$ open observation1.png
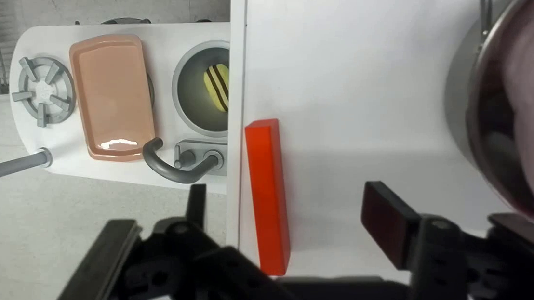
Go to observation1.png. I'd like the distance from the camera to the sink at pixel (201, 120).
648 mm
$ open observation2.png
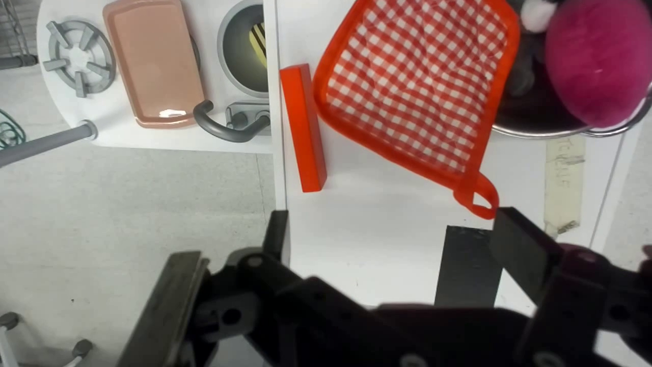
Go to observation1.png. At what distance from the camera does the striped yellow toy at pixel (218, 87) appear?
639 mm
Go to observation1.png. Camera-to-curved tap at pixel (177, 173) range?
502 mm
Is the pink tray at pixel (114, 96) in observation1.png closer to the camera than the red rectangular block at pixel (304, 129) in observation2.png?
no
